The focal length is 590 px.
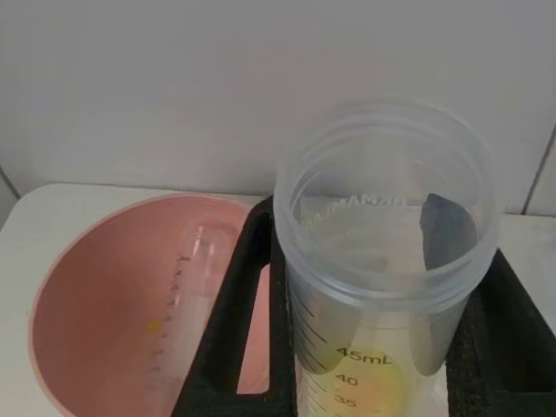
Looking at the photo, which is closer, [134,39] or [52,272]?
[52,272]

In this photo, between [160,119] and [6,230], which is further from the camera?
[6,230]

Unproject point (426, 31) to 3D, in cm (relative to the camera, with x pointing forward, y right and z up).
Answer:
(32.1, 8.2, 9.7)

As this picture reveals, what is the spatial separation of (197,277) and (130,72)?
0.443 ft

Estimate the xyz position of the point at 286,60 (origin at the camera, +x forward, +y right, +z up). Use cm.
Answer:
(35.1, 0.6, 8.7)

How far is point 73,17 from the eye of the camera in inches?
13.79

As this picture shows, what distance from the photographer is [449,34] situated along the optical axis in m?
0.321

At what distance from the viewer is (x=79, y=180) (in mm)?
472

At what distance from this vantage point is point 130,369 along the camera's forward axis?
0.361 metres

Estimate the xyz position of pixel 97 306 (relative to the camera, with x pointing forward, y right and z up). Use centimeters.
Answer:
(35.9, -10.8, -5.9)

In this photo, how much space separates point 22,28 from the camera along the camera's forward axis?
361 millimetres

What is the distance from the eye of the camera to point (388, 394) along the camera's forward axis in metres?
0.108

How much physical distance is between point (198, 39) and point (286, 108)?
0.069 m

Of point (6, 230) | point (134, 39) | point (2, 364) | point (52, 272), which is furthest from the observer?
point (6, 230)

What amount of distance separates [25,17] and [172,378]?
22.6cm

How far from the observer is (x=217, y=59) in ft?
1.176

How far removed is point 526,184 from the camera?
15.82 inches

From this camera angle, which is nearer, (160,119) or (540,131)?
(540,131)

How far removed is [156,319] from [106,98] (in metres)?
0.148

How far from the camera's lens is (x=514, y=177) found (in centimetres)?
39.9

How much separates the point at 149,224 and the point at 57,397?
0.381 ft

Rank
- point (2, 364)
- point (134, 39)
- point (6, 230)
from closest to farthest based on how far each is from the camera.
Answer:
point (134, 39) → point (2, 364) → point (6, 230)

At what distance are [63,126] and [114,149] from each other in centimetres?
3.8
